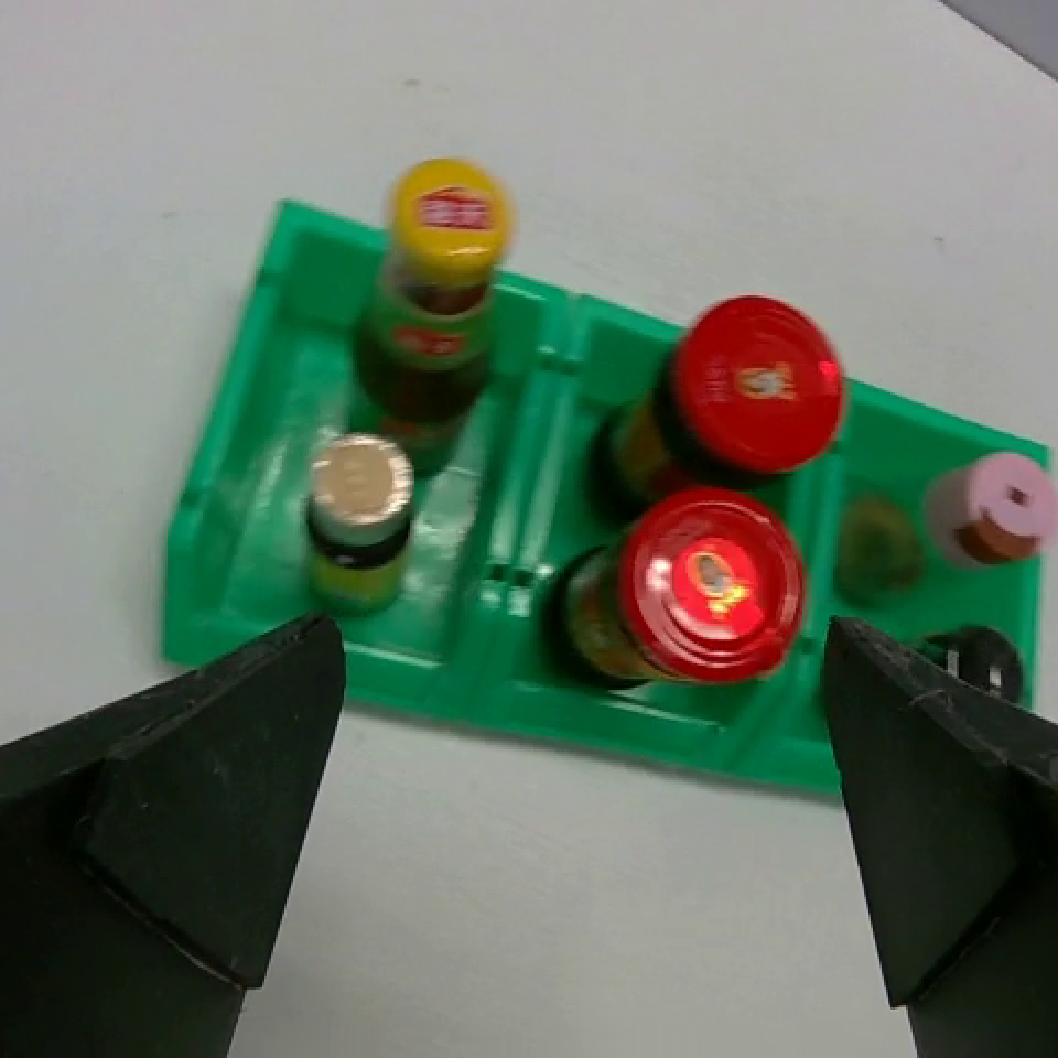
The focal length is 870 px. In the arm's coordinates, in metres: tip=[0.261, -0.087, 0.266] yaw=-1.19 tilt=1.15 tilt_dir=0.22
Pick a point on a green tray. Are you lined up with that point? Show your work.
Green tray: at (457, 655)
Spot straight below the gripper: (419, 699)
Gap right in the image ~ 0.011 m
Gap up in the image ~ 0.016 m
Image right, in the arm's axes = (cos(yaw), sin(yaw)) = (cos(-1.19), sin(-1.19)) = (0.372, -0.928)
Image up, in the arm's axes = (-sin(yaw), cos(yaw)) = (0.928, 0.372)
Move = gap right * image right + gap up * image up = 0.011 * (0.372, -0.928) + 0.016 * (0.928, 0.372) = (0.019, -0.004) m
New position = tip + move = (0.261, -0.087) + (0.019, -0.004) = (0.280, -0.091) m
Length of the move = sqrt(0.019**2 + (-0.004)**2) = 0.019 m
Lined up (within 0.02 m)? 0.019 < 0.02, so yes
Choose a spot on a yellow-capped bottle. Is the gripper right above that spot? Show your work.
Yellow-capped bottle: at (422, 347)
Spot straight below the gripper: (419, 699)
Gap right in the image ~ -0.018 m
Gap up in the image ~ 0.102 m
Image right, in the arm's axes = (cos(yaw), sin(yaw)) = (cos(-1.19), sin(-1.19)) = (0.372, -0.928)
Image up, in the arm's axes = (-sin(yaw), cos(yaw)) = (0.928, 0.372)
Move = gap right * image right + gap up * image up = -0.018 * (0.372, -0.928) + 0.102 * (0.928, 0.372) = (0.088, 0.055) m
New position = tip + move = (0.261, -0.087) + (0.088, 0.055) = (0.349, -0.032) m
Length of the move = sqrt(0.088**2 + 0.055**2) = 0.104 m
Lined up (within 0.02 m)? 0.104 >= 0.02, so no
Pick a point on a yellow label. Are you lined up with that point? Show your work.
Yellow label: at (446, 210)
Spot straight below the gripper: (419, 699)
Gap right in the image ~ -0.019 m, after correcting for the viewing angle (in raw pixels, the point is right of the landing spot)
Gap up in the image ~ 0.119 m
Image right, in the arm's axes = (cos(yaw), sin(yaw)) = (cos(-1.19), sin(-1.19)) = (0.372, -0.928)
Image up, in the arm's axes = (-sin(yaw), cos(yaw)) = (0.928, 0.372)
Move = gap right * image right + gap up * image up = -0.019 * (0.372, -0.928) + 0.119 * (0.928, 0.372) = (0.103, 0.062) m
New position = tip + move = (0.261, -0.087) + (0.103, 0.062) = (0.364, -0.025) m
Length of the move = sqrt(0.103**2 + 0.062**2) = 0.120 m
Lined up (within 0.02 m)? 0.120 >= 0.02, so no
